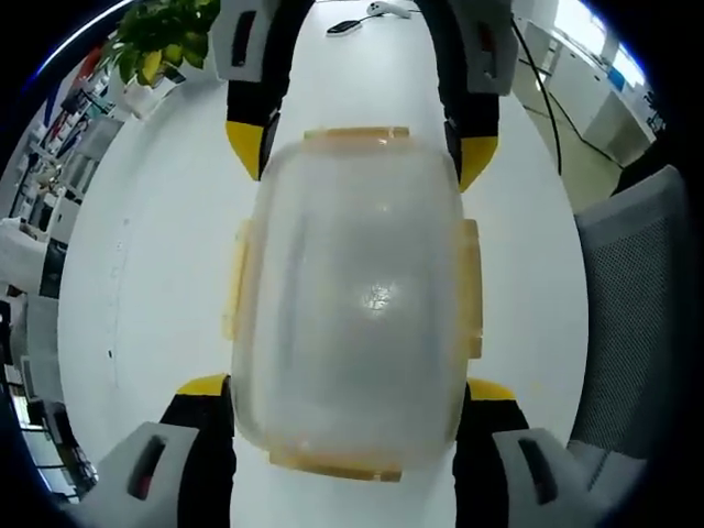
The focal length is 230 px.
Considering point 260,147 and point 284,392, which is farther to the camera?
point 284,392

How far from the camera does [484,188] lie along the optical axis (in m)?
0.176

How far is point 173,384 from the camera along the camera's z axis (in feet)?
0.556

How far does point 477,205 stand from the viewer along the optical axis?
6.80 inches

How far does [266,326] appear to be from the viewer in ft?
0.452

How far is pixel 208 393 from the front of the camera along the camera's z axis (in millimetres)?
74

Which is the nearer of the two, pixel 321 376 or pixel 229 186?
pixel 321 376

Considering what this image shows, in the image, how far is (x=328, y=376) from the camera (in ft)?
0.422

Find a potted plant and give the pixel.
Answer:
[165,44]

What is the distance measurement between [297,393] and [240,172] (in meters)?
0.219

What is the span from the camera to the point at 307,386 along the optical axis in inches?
5.02

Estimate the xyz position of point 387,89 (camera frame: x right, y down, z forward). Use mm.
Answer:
(48, -227, 222)

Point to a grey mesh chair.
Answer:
(633, 319)

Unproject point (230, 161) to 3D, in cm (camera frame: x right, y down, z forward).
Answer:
(-13.7, -12.8, 22.2)

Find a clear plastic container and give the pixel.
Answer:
[358, 296]

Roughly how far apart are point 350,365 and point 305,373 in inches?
1.10

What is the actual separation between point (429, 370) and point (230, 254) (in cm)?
18.3

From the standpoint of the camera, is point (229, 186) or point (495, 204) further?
point (229, 186)

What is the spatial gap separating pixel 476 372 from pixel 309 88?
369 mm

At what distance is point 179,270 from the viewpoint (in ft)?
0.647

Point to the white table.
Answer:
(143, 275)
